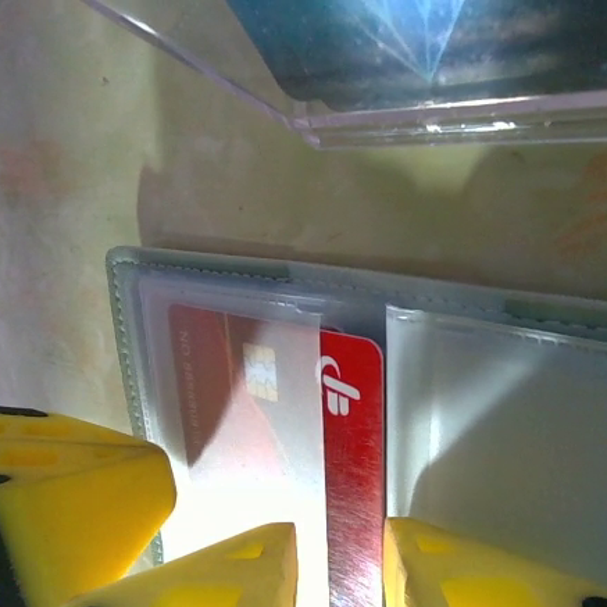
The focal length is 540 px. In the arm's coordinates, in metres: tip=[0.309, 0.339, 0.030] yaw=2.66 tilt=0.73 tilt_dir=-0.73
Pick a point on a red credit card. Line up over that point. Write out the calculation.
Red credit card: at (352, 378)
Going straight down, the gripper lands at: (388, 509)
Error right in the picture ≈ -0.008 m
Error up in the picture ≈ 0.025 m
Picture right, in the arm's axes = (cos(yaw), sin(yaw)) = (cos(2.66), sin(2.66)) = (-0.886, 0.463)
Picture up, in the arm's axes = (-sin(yaw), cos(yaw)) = (-0.463, -0.886)
Move = error right × picture right + error up × picture up = -0.008 × (-0.886, 0.463) + 0.025 × (-0.463, -0.886) = (-0.004, -0.026) m
Goal = tip + move = (0.309, 0.339) + (-0.004, -0.026) = (0.305, 0.313) m
Length of the move = √((-0.004)² + (-0.026)²) = 0.026 m
Lined up already (within 0.02 m)? 0.026 ≥ 0.02, so no
